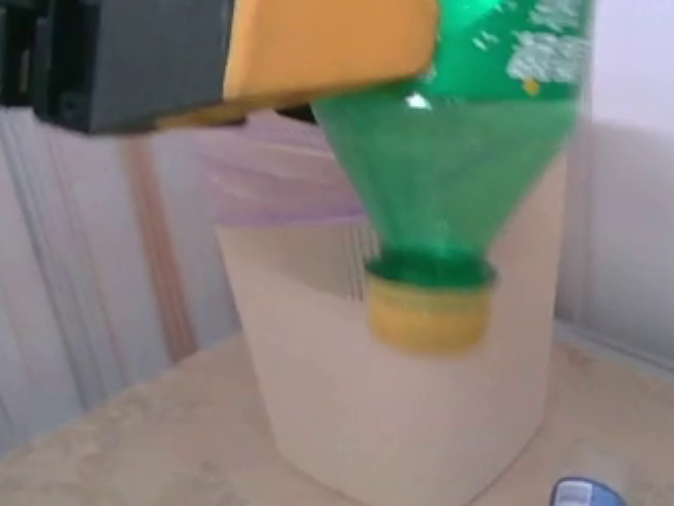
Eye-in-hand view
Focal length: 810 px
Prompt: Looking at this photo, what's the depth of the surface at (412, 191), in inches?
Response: Looks like 6.6 in.

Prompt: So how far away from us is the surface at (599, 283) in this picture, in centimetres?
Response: I'd estimate 87.3 cm.

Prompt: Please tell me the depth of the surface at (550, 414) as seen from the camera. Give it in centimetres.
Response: I'd say 69.7 cm.

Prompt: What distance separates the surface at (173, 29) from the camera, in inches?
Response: It's 6.0 in away.

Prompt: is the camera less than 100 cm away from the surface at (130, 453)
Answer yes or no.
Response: yes

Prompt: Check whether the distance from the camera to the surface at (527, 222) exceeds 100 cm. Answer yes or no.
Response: no

